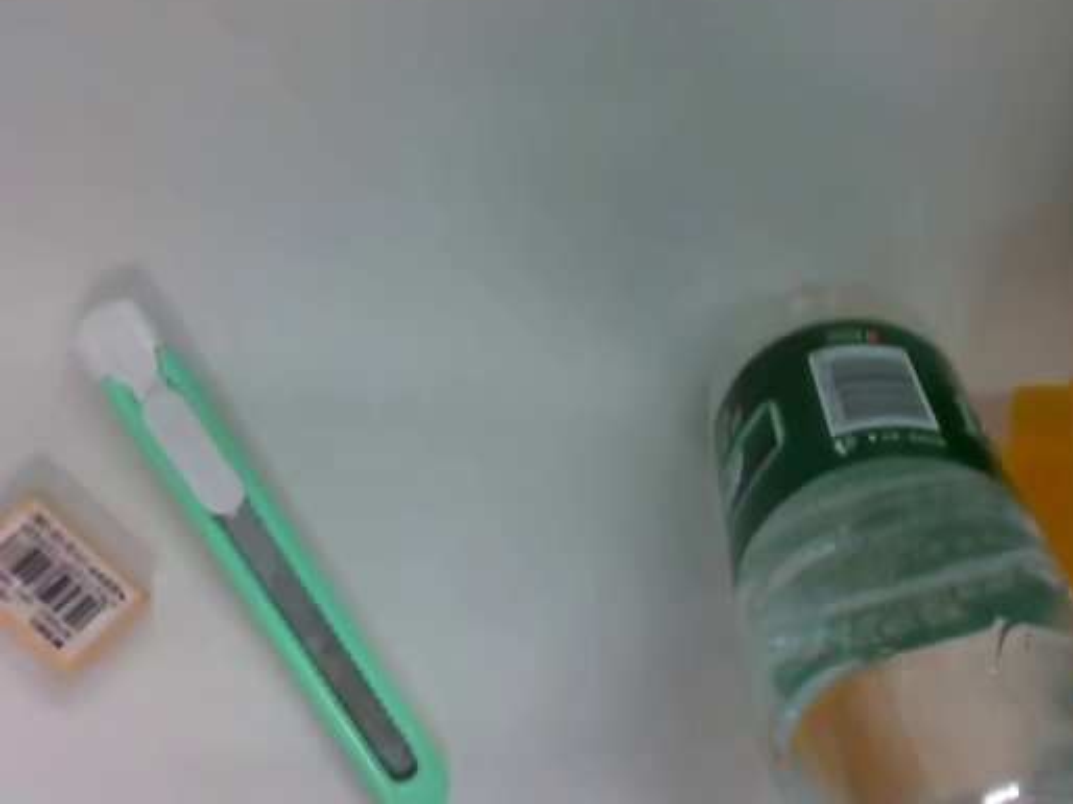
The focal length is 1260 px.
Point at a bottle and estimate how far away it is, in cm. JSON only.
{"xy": [921, 656], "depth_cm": 20.1}
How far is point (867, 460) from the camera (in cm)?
23.8
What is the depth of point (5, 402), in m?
0.25
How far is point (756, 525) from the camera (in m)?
0.24
